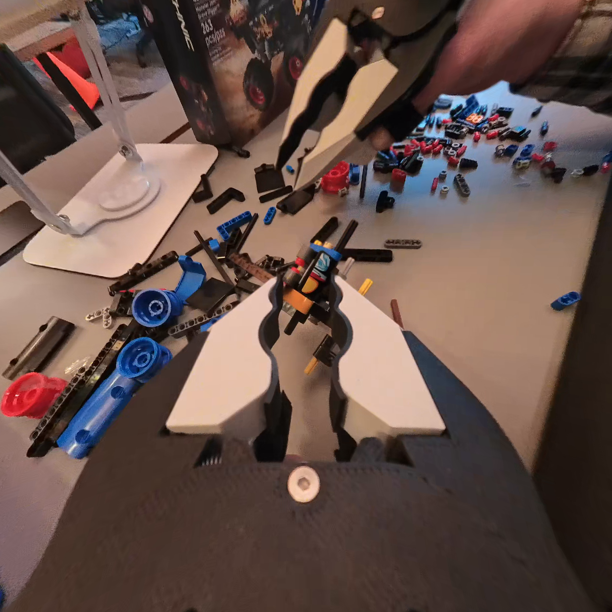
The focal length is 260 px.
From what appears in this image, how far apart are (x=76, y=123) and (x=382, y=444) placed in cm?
323.8

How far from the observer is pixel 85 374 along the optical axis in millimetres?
200

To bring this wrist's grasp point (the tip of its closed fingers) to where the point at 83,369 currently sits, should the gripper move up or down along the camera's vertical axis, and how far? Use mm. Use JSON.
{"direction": "down", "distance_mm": 66}

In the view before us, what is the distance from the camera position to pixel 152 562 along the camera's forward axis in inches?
1.58

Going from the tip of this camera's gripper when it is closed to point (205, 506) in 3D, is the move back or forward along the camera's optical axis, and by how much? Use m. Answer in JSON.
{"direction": "back", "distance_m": 0.105}

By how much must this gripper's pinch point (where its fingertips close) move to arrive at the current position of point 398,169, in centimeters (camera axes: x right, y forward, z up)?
(10.0, 12.6, 13.3)

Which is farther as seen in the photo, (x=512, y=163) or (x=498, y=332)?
(x=512, y=163)

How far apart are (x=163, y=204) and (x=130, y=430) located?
0.31 meters

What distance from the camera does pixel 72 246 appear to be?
285 mm

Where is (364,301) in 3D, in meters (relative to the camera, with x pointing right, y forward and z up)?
(0.025, 0.110, 0.002)

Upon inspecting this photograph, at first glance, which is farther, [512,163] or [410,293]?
[512,163]

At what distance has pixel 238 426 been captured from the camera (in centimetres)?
6.5

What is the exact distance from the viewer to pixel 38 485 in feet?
0.56

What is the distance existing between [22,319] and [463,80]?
42.9 cm

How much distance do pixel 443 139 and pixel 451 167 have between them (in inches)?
1.69

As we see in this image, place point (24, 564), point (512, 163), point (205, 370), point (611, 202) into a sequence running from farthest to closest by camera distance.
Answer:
point (512, 163), point (611, 202), point (24, 564), point (205, 370)

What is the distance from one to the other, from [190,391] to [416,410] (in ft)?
0.20

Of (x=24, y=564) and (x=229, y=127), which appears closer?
(x=24, y=564)

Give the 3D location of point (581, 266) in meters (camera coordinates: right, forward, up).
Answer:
(0.210, 0.196, 0.030)

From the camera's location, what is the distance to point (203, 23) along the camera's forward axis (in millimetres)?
240

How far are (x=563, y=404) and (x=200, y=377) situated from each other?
19.4 centimetres

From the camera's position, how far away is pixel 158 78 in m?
2.51

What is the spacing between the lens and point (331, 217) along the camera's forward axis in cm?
24.5

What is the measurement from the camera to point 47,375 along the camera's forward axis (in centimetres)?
21.3

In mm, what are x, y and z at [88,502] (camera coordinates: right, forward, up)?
(-42, 50, -38)

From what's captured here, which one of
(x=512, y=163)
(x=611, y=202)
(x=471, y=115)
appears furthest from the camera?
(x=471, y=115)

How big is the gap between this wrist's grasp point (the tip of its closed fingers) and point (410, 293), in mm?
99
